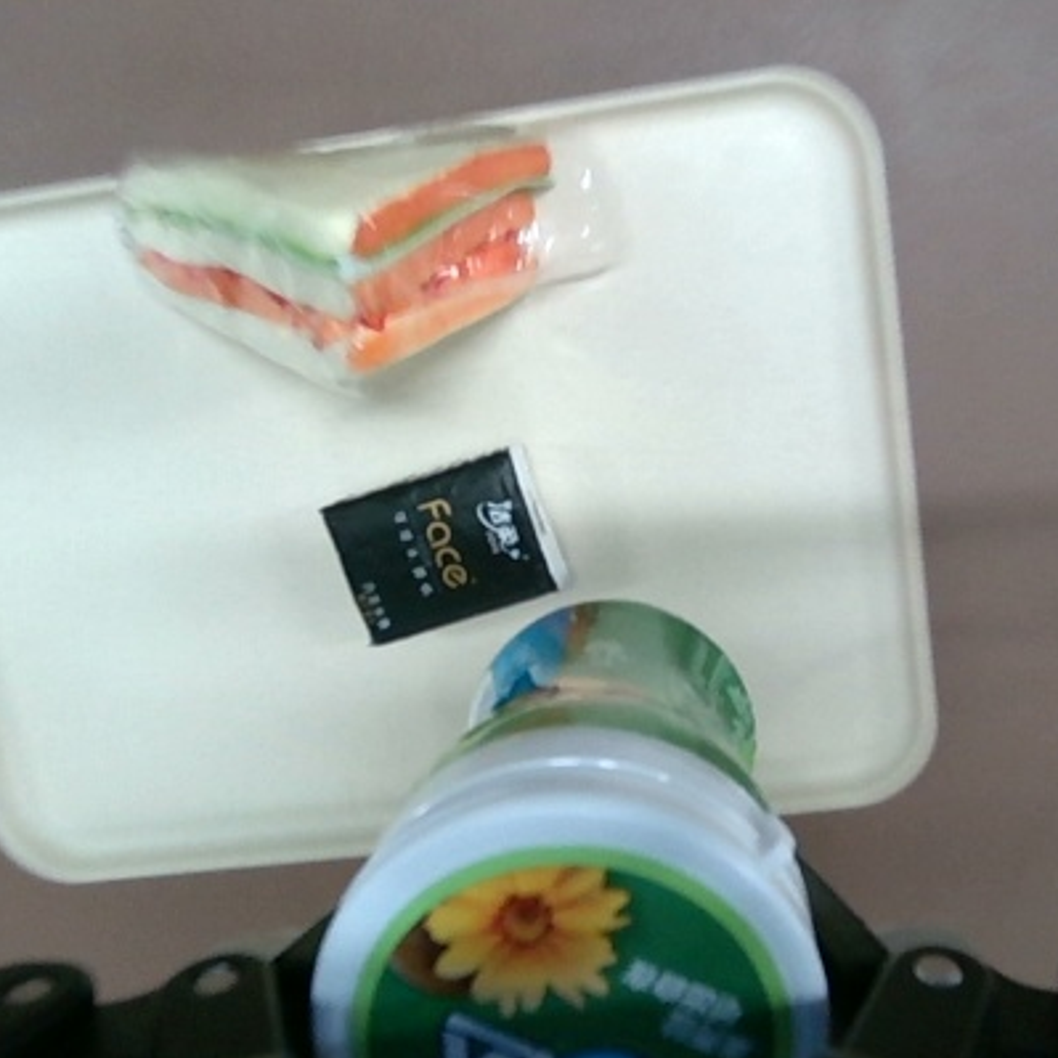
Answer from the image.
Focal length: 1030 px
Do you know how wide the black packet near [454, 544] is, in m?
0.074 m, roughly.
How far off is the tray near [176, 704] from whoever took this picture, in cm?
Approximately 40.6 cm.
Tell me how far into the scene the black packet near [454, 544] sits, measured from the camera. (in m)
The camera is 0.358 m from the black packet near [454, 544].
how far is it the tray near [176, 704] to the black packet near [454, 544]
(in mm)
Roughly 147 mm.
